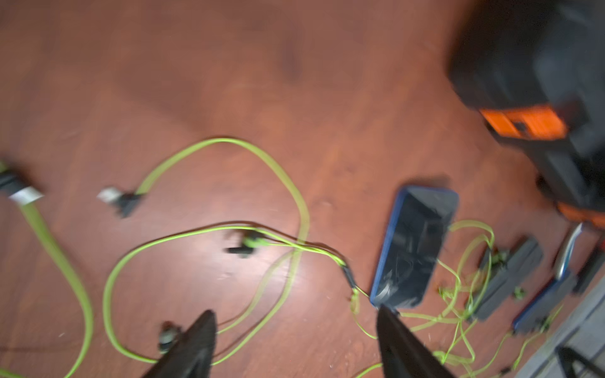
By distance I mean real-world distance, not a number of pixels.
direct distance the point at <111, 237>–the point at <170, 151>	7.7 centimeters.
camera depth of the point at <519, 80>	14.7 centimeters.
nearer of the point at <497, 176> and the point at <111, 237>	The point at <111, 237>.
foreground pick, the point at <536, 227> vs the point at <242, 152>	The point at <242, 152>.
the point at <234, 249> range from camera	18.9 centimeters.
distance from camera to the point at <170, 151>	15.3 centimeters.
